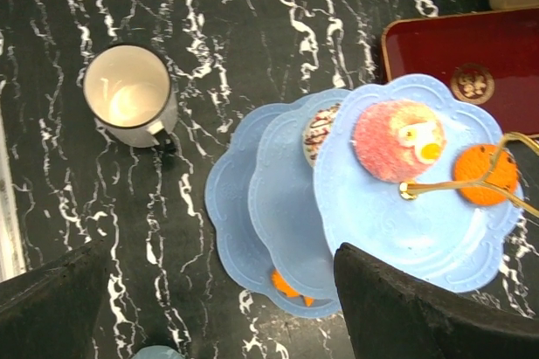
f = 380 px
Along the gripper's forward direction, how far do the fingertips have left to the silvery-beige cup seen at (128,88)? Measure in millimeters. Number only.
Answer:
261
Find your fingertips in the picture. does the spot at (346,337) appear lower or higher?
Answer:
lower
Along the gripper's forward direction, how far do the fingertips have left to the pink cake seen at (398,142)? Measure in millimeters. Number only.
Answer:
94
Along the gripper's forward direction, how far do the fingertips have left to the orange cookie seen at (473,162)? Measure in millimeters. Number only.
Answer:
108
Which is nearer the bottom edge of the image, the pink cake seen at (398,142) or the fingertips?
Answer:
the fingertips
